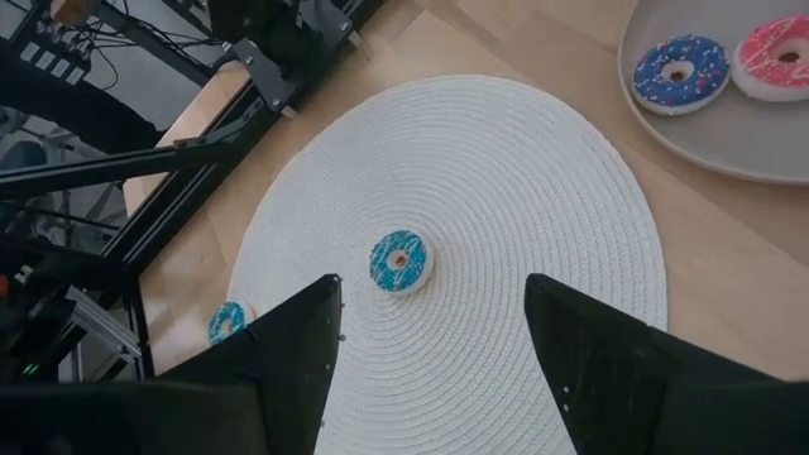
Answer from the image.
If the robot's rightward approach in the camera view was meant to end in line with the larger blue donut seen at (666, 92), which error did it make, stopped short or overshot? stopped short
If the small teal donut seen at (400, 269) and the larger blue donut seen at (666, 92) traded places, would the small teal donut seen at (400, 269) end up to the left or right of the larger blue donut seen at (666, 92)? right
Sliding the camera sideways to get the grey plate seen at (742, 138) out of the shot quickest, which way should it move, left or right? left
